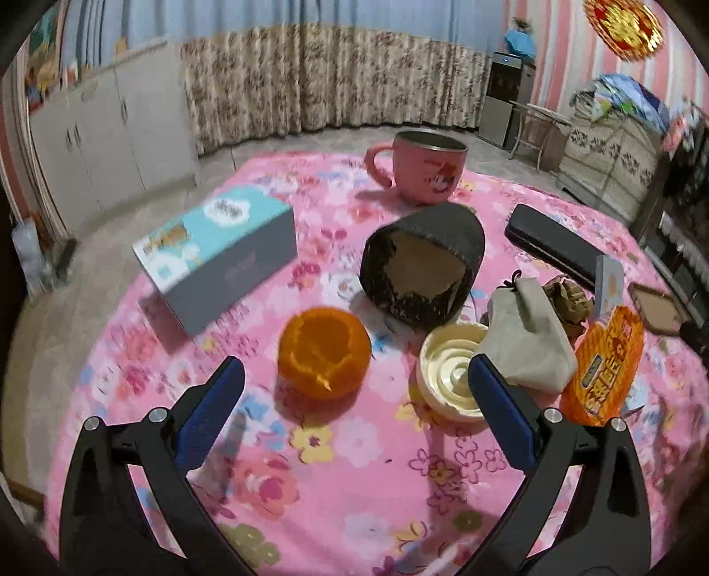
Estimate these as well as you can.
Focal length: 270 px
**Question:** What depth would a depth sensor at the camera report for the surface at (184, 192)?
**Answer:** 50.3 in

**Question:** depth of the surface at (469, 324)
**Answer:** 6.0 in

**Question:** Could you estimate how far the surface at (296, 498) is from the camera?
**Answer:** 3.8 in

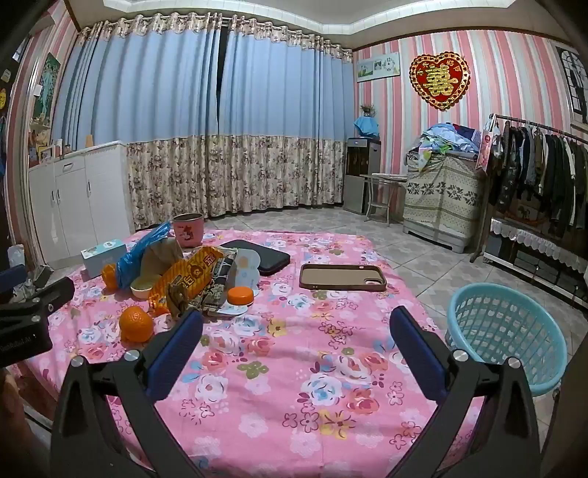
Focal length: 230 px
**Question:** What depth would a depth sensor at the camera report for the surface at (441, 144)?
**Answer:** 63.7 in

**Question:** depth of the surface at (326, 252)
**Answer:** 19.2 in

**Question:** Could you estimate how far the surface at (423, 68) is from the camera?
**Answer:** 71.1 in

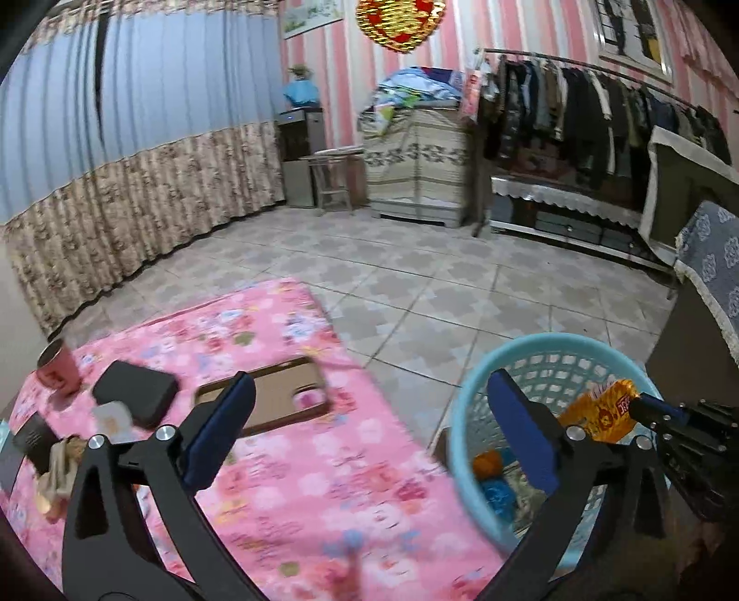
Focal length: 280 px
**Question:** What depth would a depth sensor at the camera report for the surface at (380, 52)?
**Answer:** 72.3 in

**Question:** depth of the surface at (424, 217)
**Answer:** 79.5 in

**Question:** Could you estimate how far the surface at (205, 143) is from the camera?
**Answer:** 77.6 in

